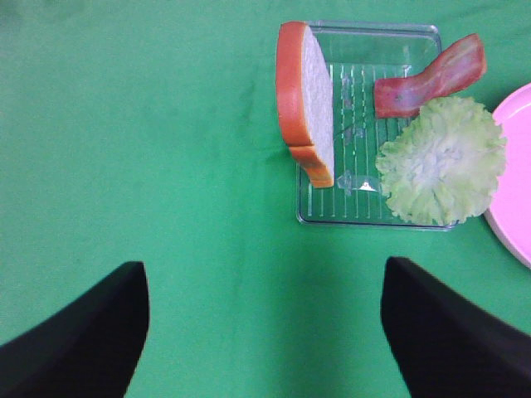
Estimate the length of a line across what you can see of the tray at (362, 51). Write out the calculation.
Actual size ≈ 19.1 cm
Opposite edges: (371, 225), (379, 23)
Size in pixels = sqrt((379 - 371)^2 + (225 - 23)^2) = 202 px
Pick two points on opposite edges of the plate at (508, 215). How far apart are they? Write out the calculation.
Actual size ≈ 14.3 cm
Opposite edges: (507, 96), (507, 248)
Size in pixels = 248 - 96 = 152 px
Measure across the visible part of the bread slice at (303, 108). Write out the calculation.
Actual size ≈ 11.4 cm
Opposite edges: (302, 22), (305, 170)
Size in pixels = sqrt((305 - 302)^2 + (170 - 22)^2) = 148 px
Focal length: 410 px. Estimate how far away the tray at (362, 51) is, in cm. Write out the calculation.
Distance from the camera = focal length * actual size / size in pixels = 410 * 19.1 / 202 = 38.8 cm
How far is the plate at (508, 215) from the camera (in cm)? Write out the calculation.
Distance from the camera = focal length * actual size / size in pixels = 410 * 14.3 / 152 = 38.6 cm
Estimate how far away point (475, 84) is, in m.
0.431
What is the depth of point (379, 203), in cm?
39.2
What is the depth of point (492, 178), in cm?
32.6
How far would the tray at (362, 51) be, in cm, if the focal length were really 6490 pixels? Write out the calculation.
Distance from the camera = focal length * actual size / size in pixels = 6490 * 19.1 / 202 = 613.7 cm
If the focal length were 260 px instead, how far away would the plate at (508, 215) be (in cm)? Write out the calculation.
Distance from the camera = focal length * actual size / size in pixels = 260 * 14.3 / 152 = 24.5 cm
